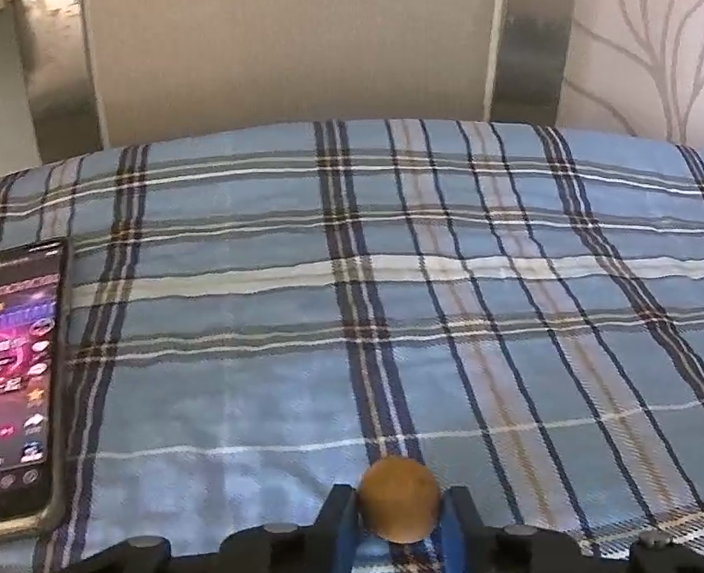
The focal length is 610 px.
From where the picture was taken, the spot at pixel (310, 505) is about 17.1 cm away.
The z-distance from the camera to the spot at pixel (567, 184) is 32.0 cm.
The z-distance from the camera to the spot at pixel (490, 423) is 19.7 cm.
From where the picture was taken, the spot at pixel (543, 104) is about 42.9 cm away.
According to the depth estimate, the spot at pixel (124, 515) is 16.5 cm from the camera.
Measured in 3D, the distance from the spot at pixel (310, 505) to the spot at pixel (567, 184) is 23.1 cm.
